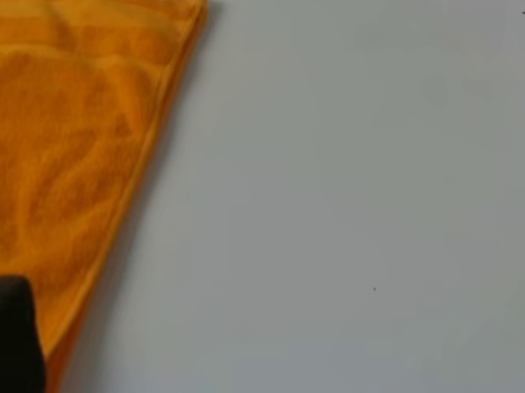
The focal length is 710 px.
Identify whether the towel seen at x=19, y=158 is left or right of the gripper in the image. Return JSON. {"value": "left"}
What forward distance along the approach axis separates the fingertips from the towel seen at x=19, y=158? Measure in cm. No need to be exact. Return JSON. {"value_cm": 31}
